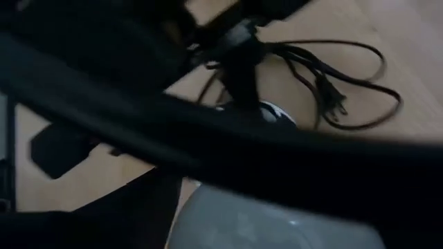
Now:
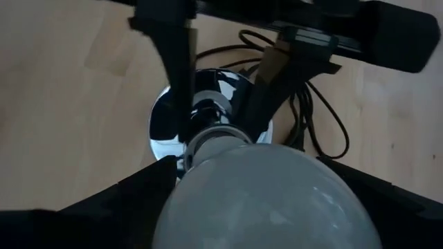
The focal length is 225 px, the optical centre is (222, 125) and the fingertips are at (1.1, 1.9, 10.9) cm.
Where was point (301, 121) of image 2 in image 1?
[317, 75]
